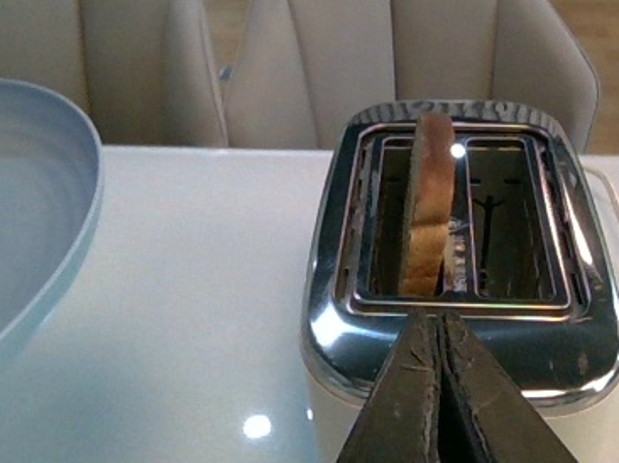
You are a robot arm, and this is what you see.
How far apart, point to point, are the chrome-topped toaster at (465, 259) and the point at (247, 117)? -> 21.5 in
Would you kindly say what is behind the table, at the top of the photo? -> Beige chairs
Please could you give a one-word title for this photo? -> Breakfast
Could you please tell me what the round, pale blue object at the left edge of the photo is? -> A bowl or plate
